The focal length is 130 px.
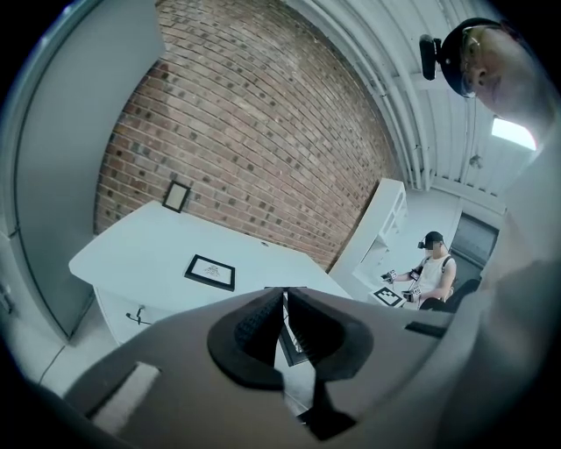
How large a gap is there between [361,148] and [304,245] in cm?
113.3

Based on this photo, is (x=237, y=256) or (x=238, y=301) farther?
(x=237, y=256)

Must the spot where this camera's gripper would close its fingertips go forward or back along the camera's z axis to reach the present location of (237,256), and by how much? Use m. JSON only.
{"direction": "forward", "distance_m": 0.471}

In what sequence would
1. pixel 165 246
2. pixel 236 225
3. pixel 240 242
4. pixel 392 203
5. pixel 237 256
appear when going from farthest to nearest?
1. pixel 392 203
2. pixel 236 225
3. pixel 240 242
4. pixel 237 256
5. pixel 165 246

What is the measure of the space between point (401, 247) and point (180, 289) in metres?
2.68

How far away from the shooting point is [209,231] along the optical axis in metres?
0.64

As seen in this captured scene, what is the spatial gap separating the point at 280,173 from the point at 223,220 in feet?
1.62

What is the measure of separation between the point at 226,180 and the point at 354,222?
1443 millimetres

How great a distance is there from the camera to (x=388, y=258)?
6.074 feet

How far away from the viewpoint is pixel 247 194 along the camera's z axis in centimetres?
81.7

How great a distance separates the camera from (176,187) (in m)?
0.59

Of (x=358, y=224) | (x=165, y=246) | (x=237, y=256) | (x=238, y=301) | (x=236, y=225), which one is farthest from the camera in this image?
(x=358, y=224)

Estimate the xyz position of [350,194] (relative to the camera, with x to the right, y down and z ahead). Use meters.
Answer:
(0.686, -0.292, 1.271)

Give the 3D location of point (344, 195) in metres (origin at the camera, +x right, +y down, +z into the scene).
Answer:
(0.610, -0.274, 1.240)

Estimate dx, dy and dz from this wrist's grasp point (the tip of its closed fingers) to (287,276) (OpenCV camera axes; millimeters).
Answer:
(9, 223, 536)

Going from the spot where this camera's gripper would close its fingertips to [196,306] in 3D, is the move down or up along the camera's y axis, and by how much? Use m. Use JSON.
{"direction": "down", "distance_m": 0.156}

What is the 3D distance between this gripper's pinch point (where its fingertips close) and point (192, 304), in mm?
315

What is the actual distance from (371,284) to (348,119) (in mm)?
1696

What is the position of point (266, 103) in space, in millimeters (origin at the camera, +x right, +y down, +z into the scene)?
(-108, -722, 643)

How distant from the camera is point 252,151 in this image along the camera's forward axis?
0.73 m

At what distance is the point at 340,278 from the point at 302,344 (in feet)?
5.04

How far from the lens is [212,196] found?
723mm

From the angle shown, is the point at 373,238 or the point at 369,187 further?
the point at 369,187

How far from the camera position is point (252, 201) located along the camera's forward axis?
84.9 centimetres

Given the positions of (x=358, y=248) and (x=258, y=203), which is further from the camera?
(x=358, y=248)

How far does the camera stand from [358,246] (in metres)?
1.35

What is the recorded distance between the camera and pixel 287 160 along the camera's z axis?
0.85 m
